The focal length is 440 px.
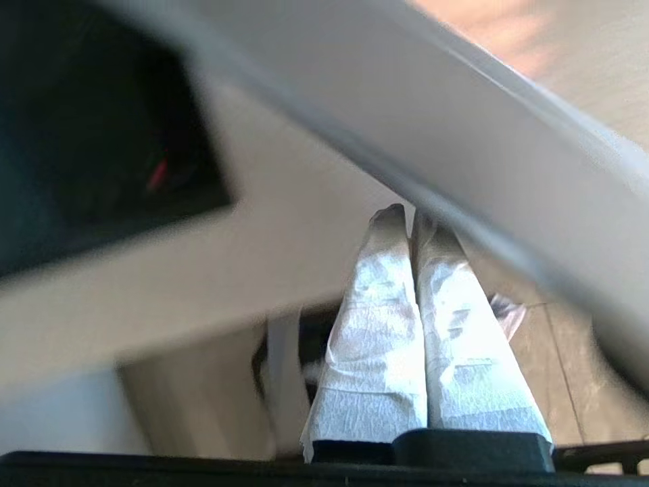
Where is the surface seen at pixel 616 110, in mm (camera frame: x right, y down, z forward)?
(231, -105, 324)

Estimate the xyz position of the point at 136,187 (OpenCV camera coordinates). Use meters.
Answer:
(-0.162, -0.049, 0.395)

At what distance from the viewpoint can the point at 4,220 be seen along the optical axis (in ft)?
1.386

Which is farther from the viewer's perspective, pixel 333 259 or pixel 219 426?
pixel 219 426

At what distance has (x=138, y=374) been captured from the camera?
125.6 centimetres

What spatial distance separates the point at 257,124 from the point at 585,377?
1.062m

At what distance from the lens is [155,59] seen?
377 millimetres

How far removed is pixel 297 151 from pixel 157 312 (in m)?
0.192

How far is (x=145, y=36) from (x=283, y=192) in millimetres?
170

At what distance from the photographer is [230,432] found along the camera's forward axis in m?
1.245

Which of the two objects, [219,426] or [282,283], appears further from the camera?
[219,426]

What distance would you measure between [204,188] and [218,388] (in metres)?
0.970

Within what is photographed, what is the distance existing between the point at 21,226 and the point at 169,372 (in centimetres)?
91.3

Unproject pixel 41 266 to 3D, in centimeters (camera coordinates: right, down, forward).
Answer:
(-25.8, 2.1, 42.3)

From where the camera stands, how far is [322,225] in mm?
373

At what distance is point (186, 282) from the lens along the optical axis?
1.310ft

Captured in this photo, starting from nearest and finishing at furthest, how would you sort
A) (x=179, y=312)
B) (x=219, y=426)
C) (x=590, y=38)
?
(x=590, y=38) < (x=179, y=312) < (x=219, y=426)

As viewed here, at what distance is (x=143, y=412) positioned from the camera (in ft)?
4.185

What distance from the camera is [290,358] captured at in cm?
92.0

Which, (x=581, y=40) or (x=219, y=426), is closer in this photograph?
(x=581, y=40)

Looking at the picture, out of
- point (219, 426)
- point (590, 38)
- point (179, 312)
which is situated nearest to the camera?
point (590, 38)

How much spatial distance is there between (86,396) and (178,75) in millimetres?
970

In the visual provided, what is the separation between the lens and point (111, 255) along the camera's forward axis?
408 mm
